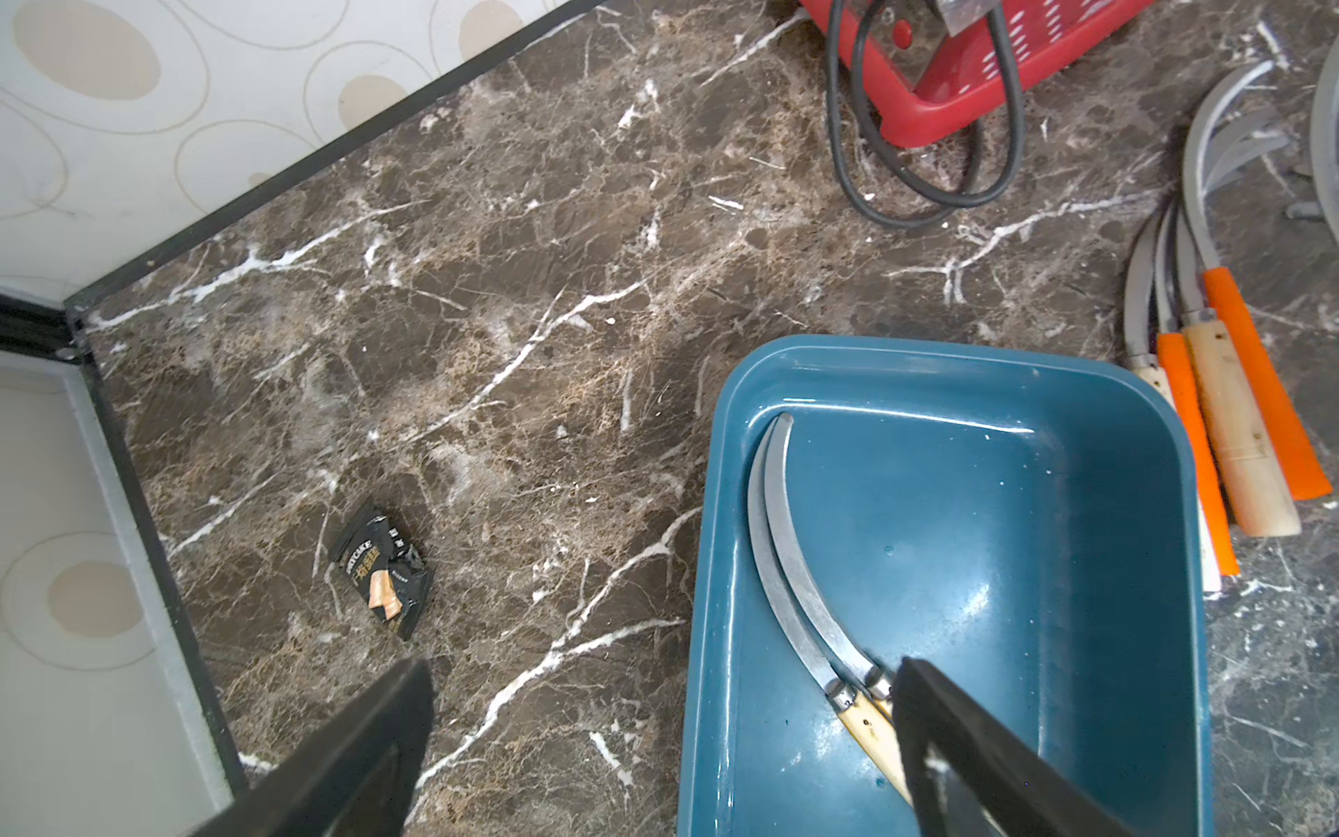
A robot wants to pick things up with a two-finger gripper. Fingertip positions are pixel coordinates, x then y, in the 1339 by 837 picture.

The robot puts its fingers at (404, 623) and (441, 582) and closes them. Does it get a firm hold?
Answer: No

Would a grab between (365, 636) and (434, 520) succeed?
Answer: Yes

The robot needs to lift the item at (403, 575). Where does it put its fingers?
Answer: [[358, 603], [426, 529]]

